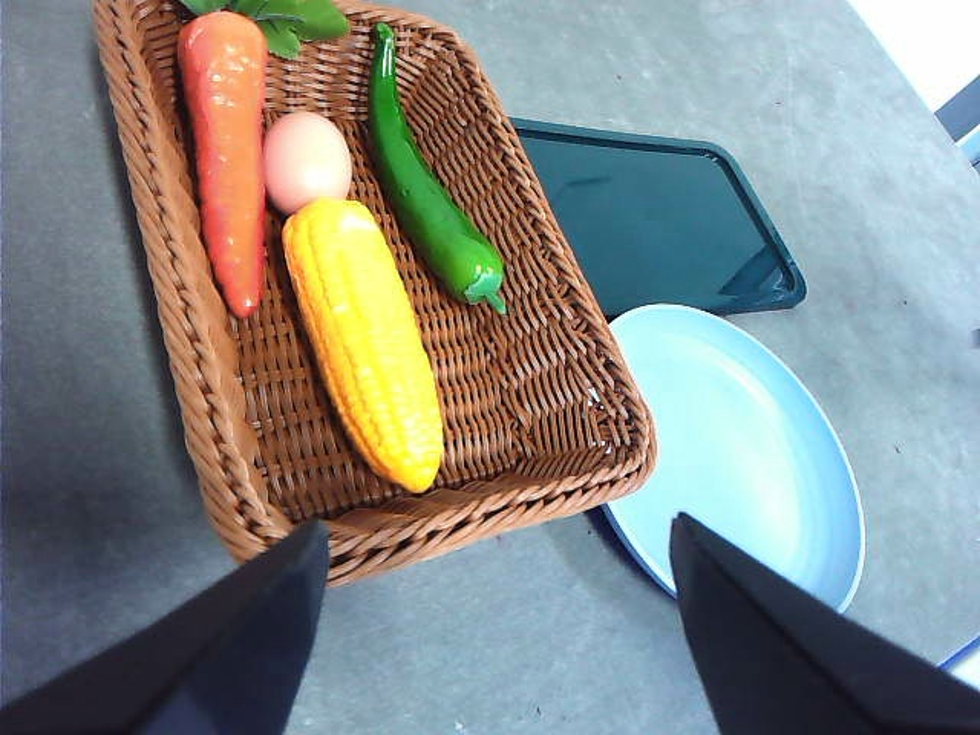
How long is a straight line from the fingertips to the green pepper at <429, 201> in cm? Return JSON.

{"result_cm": 27.6}

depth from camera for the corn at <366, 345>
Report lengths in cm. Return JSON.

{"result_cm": 28.6}

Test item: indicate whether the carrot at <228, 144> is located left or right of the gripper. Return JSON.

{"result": "left"}

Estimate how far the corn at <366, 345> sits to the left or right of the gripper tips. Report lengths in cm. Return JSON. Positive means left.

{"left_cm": 5.6}

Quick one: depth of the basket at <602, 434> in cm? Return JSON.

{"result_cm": 33.3}

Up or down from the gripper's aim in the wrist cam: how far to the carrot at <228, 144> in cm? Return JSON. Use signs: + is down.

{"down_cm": -5.5}

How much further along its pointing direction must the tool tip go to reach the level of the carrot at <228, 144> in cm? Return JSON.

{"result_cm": 22.3}

